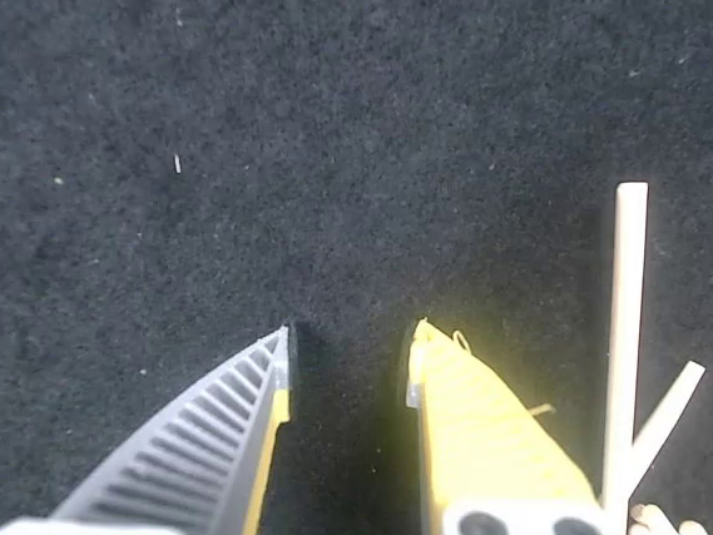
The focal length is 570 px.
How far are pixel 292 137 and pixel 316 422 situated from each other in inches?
2.81

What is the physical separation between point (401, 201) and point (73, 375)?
89 millimetres

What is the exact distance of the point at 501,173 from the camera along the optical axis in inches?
5.50

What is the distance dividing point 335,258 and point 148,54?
0.207 feet

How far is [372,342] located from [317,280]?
2.1 centimetres

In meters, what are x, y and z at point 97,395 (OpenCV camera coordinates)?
(-0.063, 0.031, 0.138)

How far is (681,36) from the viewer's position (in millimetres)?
139

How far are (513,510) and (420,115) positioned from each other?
91 millimetres

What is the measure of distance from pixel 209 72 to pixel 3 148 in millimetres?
49

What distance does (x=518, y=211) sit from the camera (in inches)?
5.56

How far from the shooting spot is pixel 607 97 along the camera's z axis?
13.9 centimetres

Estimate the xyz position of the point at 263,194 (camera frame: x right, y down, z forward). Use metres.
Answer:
(-0.022, -0.018, 0.137)

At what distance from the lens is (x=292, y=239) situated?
0.139 meters

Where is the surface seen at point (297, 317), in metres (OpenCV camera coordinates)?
(-0.015, 0.012, 0.141)

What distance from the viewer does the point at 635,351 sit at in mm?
145

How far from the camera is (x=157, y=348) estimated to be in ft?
0.455

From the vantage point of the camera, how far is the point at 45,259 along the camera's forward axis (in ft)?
0.435

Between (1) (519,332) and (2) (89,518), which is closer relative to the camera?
(2) (89,518)

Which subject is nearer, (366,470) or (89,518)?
(89,518)

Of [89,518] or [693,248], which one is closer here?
[89,518]

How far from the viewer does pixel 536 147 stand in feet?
0.457
